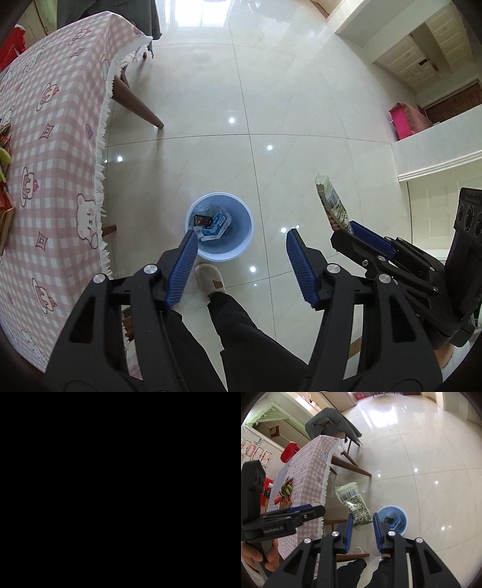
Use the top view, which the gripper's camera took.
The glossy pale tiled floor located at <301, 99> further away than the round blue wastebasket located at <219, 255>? Yes
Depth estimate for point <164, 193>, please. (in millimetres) 846 millimetres from the camera.
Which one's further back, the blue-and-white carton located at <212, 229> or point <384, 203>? I'd go with point <384, 203>.
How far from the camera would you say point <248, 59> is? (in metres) Around 1.134 metres.
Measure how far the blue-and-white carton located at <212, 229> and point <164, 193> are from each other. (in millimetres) It comes to 297 millimetres.
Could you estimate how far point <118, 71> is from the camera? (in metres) About 0.409 metres.
